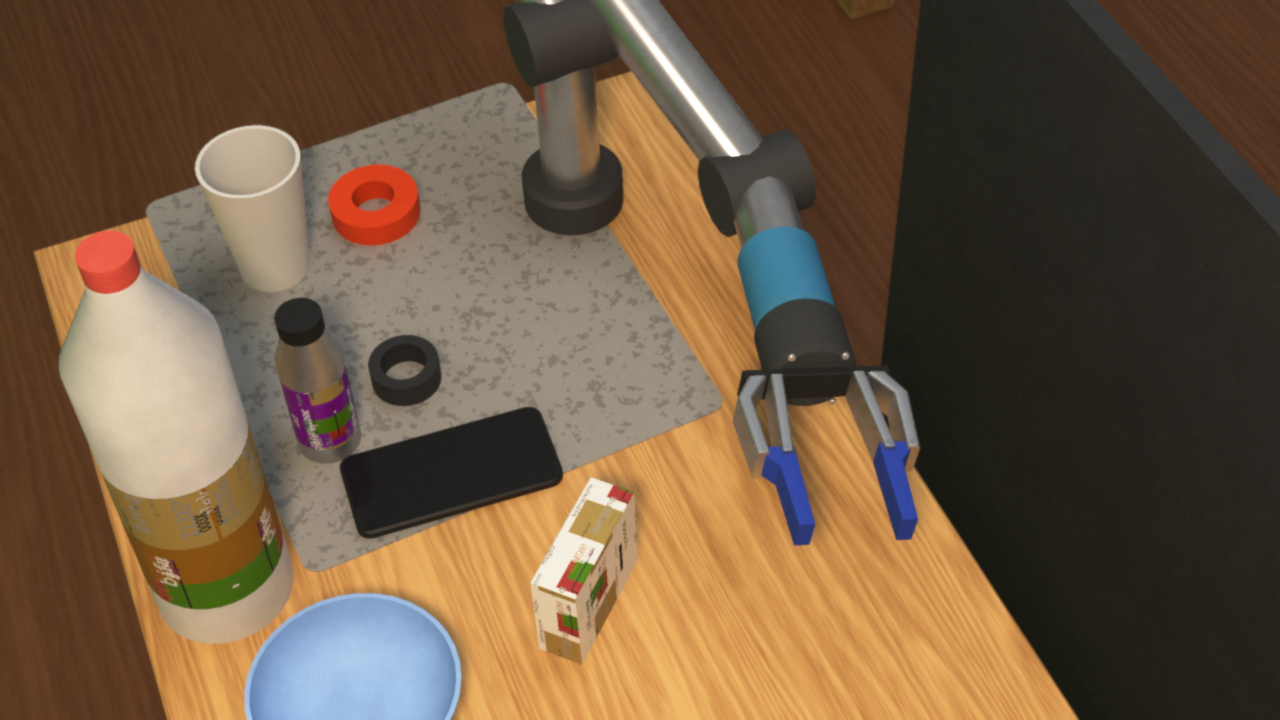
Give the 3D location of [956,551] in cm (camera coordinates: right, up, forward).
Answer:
(20.4, -12.3, 119.1)

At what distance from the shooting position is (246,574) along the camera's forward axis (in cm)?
112.3

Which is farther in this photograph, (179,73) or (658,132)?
(179,73)

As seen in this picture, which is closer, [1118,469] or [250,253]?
[250,253]

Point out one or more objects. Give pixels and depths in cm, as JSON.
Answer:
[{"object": "cup", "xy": [262, 217], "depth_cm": 128.5}]

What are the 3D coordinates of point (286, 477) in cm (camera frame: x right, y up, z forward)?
(-23.7, -7.9, 124.4)

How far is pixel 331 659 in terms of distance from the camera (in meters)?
1.140

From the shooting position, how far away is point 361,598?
113.1 cm

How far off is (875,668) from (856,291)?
4.244 ft

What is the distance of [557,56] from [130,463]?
16.40 inches

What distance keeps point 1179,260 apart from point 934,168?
38.1 centimetres

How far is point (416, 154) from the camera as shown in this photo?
144.3 centimetres

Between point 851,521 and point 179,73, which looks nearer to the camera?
point 851,521

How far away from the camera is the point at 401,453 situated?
124.4cm

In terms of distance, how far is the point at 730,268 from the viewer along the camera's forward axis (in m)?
1.357

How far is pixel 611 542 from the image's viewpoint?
1.122 meters

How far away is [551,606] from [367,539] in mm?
165

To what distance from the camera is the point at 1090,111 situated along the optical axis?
138.1cm
